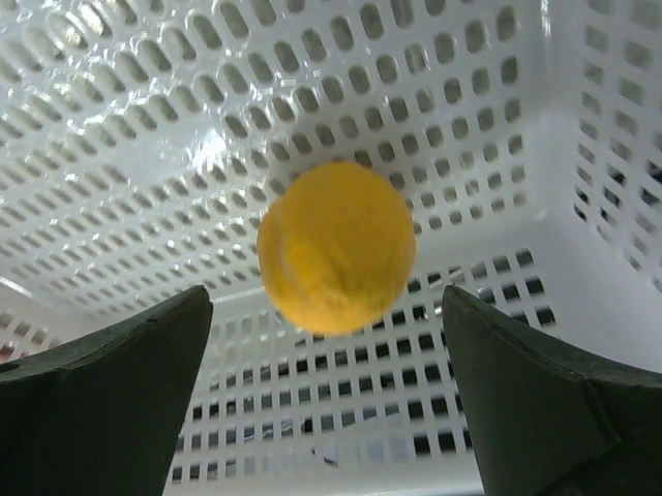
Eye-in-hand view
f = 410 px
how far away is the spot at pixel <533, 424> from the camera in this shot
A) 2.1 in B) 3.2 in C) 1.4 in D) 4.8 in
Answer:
B)
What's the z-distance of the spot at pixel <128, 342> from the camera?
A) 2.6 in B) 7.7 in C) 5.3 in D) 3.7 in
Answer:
D)
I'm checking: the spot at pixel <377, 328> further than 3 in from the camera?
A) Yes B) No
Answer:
A)
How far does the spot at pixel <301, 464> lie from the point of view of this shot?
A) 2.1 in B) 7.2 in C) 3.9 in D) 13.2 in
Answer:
B)
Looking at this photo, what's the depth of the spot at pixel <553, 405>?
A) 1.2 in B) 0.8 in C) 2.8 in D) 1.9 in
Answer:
C)
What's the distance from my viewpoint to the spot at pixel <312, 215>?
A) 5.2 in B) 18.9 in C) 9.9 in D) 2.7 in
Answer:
A)
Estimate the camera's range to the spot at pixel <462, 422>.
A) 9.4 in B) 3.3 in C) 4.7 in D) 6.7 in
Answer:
D)
